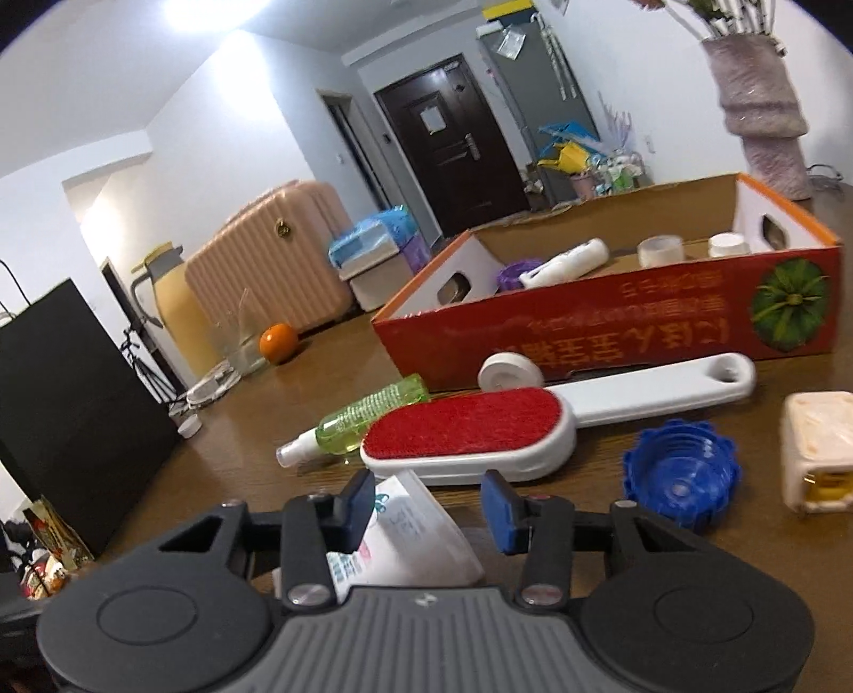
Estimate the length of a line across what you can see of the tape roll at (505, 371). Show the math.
Actual size ≈ 3.8 cm
Edge pixels: (478, 373), (538, 368)
Size in the image = √((538 − 478)² + (373 − 368)²) = 60 px
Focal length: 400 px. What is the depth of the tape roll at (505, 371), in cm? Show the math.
Distance = focal length × actual size / size in the image = 400 × 3.8 / 60 = 25.3 cm
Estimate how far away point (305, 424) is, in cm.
37.2
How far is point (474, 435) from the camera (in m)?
0.21
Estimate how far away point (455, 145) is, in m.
4.04
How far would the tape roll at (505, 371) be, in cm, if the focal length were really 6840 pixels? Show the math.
Distance = focal length × actual size / size in the image = 6840 × 3.8 / 60 = 433.2 cm
